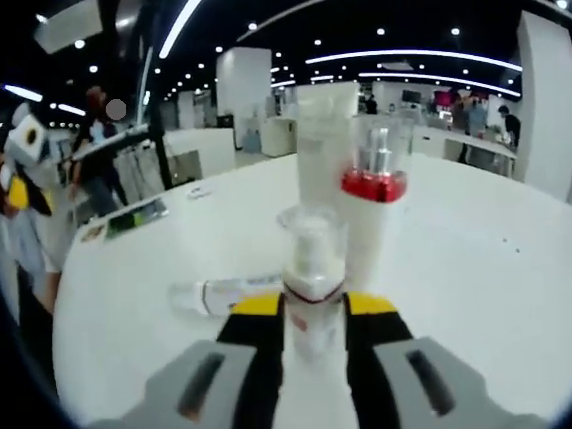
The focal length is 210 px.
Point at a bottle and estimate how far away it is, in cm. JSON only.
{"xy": [374, 185], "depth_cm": 11.5}
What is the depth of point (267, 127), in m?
3.46
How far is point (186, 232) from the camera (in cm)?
29.0
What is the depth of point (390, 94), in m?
4.82
